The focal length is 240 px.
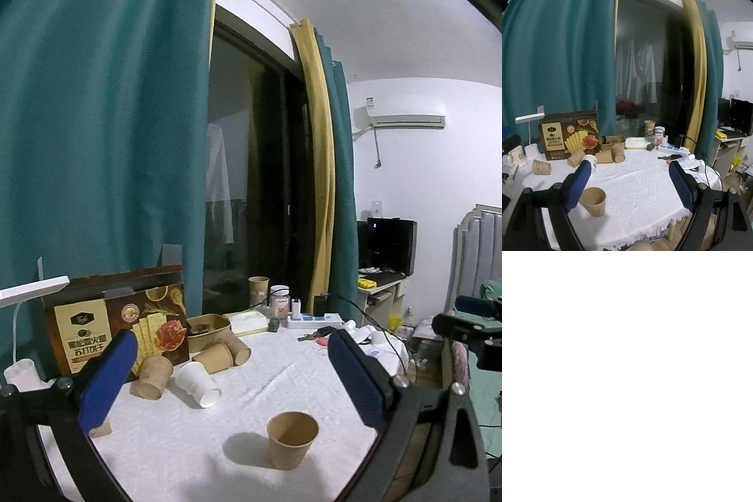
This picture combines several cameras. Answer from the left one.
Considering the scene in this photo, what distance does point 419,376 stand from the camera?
1353 millimetres

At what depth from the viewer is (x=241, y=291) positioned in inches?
61.09

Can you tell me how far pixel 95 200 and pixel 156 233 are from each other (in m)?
0.189

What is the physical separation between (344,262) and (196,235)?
0.886 m

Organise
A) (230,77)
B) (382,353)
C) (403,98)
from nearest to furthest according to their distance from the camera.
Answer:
1. (382,353)
2. (230,77)
3. (403,98)

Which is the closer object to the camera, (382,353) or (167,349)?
(167,349)

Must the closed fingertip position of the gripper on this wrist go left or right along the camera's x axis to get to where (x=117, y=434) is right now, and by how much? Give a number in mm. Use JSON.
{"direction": "left", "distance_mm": 217}

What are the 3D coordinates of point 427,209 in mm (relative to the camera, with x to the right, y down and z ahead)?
(1606, -397, 1685)

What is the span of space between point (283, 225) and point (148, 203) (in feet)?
2.915

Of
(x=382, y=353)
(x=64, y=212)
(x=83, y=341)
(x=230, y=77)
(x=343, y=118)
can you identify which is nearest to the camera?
(x=83, y=341)

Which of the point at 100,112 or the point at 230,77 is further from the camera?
the point at 230,77

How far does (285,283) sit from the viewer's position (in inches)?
53.92

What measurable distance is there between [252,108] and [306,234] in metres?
0.924

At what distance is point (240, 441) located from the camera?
0.305 metres

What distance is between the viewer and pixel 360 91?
185.7cm

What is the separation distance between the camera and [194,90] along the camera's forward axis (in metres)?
0.525

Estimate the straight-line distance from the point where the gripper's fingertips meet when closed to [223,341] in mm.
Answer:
478

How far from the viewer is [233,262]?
159.4 centimetres

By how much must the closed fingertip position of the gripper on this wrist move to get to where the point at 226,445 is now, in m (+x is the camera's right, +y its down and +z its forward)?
(-0.023, 0.280, 0.166)

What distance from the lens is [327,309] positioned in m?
1.289

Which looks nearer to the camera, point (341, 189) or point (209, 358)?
point (209, 358)

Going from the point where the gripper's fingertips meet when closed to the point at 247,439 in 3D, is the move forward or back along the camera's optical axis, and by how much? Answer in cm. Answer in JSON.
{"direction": "forward", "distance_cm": 18.3}

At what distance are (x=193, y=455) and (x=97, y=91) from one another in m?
0.791

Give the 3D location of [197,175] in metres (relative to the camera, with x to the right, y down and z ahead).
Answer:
(-0.140, -0.201, 0.595)

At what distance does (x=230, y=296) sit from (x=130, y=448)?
130.4 centimetres

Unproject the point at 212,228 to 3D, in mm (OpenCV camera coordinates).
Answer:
(-255, -150, 1550)

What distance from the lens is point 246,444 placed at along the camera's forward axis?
0.977 feet
